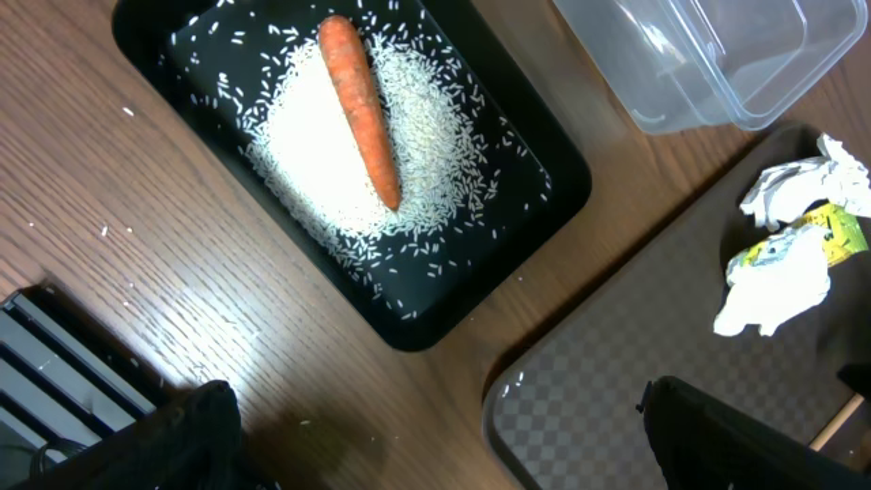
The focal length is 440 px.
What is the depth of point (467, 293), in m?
0.33
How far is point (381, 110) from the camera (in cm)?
31.2
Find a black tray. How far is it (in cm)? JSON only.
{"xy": [549, 172], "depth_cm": 34.2}
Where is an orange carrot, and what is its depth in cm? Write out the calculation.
Position in the image: (343, 52)
Endpoints: (348, 118), (380, 107)
Span in pixels = √((380 − 348)² + (118 − 107)²) = 34 px
True span ≈ 2.2 cm
Depth = focal length × true span ÷ span in pixels = 440 × 2.2 ÷ 34 = 28.5 cm
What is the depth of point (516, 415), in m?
0.35
